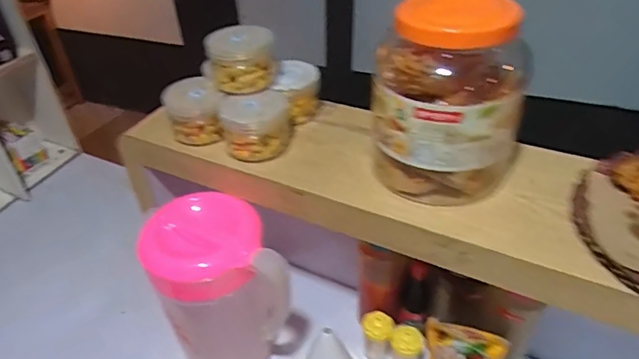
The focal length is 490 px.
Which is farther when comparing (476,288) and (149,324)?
(149,324)

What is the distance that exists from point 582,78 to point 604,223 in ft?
5.239

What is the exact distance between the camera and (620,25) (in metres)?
1.751

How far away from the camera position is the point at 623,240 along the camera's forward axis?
0.502 metres

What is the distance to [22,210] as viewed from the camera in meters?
1.036

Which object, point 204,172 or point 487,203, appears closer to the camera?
point 487,203

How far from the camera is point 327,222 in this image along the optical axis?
0.595 metres

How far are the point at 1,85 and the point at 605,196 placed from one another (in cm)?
107.3

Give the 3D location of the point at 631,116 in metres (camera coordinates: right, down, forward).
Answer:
(0.957, -0.194, 1.562)

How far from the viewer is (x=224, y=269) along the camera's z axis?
56.9 cm

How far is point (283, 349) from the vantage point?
29.70 inches

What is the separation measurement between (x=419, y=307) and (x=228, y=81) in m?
0.409

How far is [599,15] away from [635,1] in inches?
4.05

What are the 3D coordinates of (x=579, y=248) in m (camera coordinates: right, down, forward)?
(0.260, 0.070, 0.501)

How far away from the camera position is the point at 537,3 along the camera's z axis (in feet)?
5.819

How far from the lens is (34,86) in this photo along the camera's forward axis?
105.3cm

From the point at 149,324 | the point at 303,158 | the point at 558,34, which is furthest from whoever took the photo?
the point at 558,34

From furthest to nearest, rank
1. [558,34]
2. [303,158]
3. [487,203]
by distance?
[558,34] → [303,158] → [487,203]

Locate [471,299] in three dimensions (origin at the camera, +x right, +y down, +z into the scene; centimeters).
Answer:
(19.6, 15.7, 64.2)

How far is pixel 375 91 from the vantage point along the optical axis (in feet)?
1.770

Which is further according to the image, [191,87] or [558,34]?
[558,34]

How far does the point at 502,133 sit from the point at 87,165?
96.1cm

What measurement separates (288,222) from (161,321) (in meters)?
0.277
